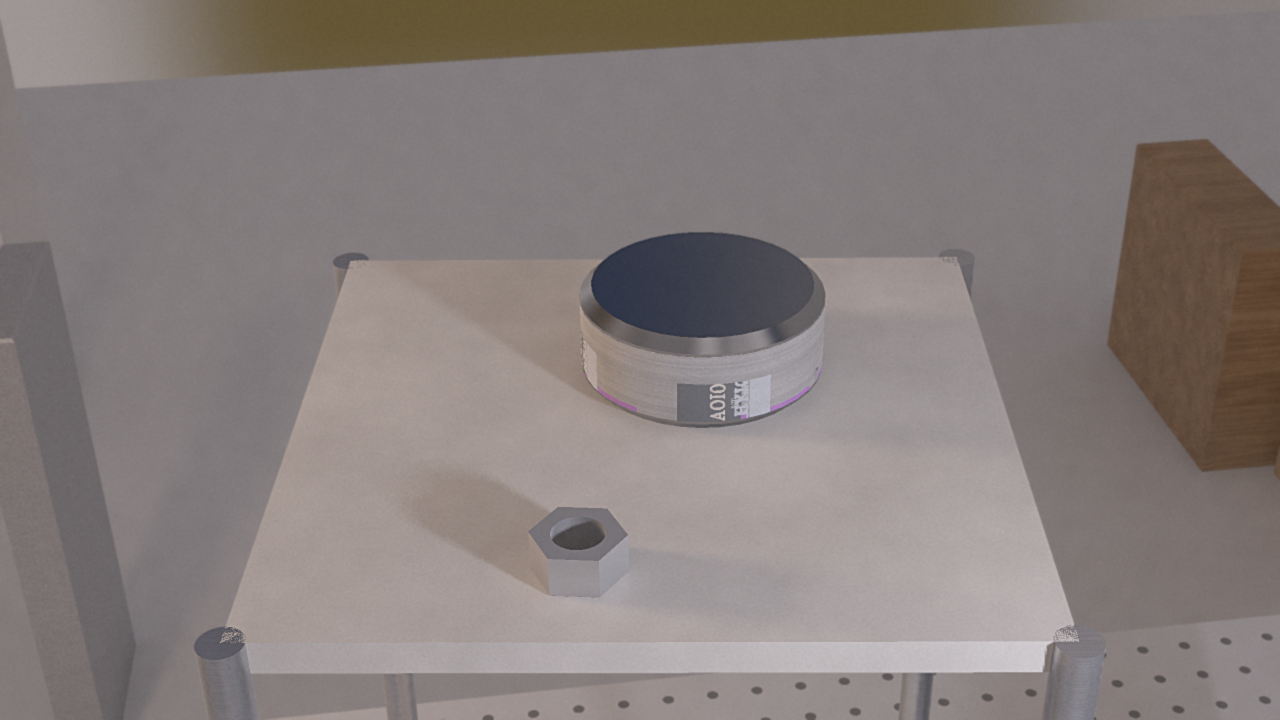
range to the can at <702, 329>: 55.7 centimetres
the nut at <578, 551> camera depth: 49.0 centimetres
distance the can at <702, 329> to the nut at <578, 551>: 10.1 centimetres
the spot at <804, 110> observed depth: 475.1 centimetres
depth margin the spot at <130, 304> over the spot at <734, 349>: 328.3 centimetres
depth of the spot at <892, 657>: 47.8 centimetres
